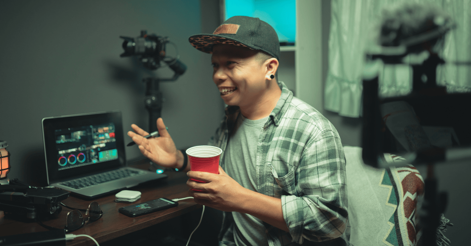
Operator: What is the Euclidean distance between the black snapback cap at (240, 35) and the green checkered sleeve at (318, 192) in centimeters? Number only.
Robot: 46.5
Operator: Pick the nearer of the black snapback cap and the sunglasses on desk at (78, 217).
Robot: sunglasses on desk
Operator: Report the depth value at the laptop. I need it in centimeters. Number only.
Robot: 115.4
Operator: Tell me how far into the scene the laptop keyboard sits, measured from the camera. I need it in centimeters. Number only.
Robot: 114.7
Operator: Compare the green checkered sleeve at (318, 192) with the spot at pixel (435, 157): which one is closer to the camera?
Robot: spot at pixel (435, 157)
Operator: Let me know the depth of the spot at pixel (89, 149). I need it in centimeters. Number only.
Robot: 115.2
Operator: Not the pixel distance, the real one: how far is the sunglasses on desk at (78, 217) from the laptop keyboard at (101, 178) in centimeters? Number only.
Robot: 32.8
